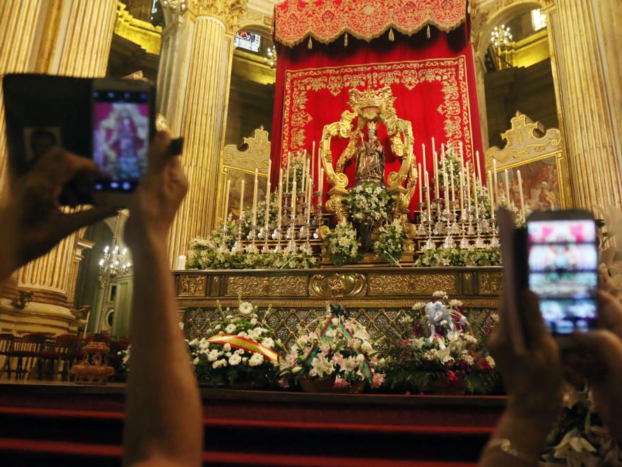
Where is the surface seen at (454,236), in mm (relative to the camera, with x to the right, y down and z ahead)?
(1635, 32, 5174)

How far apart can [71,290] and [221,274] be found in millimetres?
3117

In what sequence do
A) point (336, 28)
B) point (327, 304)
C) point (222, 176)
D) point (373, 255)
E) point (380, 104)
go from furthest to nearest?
point (222, 176)
point (336, 28)
point (380, 104)
point (373, 255)
point (327, 304)

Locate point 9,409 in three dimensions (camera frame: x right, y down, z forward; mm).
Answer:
(-1463, 856, 2267)

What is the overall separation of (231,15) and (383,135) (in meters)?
4.95

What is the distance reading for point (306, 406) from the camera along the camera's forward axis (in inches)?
94.8

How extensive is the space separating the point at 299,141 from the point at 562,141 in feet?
15.5

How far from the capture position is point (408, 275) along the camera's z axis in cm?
404

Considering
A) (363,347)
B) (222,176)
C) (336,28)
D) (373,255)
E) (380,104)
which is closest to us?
(363,347)

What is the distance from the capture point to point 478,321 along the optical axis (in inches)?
148

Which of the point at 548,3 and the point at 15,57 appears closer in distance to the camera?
the point at 15,57

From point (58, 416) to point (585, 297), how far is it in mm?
2326

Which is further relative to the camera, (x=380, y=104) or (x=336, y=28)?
(x=336, y=28)

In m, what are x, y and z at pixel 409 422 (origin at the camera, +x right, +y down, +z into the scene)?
(0.49, 0.94, 2.27)

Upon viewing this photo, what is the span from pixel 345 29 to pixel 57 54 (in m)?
4.47

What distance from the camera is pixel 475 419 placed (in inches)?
86.9

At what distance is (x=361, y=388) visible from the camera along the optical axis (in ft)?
9.42

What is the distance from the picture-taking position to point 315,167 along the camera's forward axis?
7.36 metres

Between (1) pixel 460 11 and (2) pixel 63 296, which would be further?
(1) pixel 460 11

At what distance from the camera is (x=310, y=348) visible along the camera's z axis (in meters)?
3.07

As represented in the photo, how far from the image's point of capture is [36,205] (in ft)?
2.05

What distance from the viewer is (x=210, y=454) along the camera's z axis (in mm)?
1870

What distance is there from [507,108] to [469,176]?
941cm
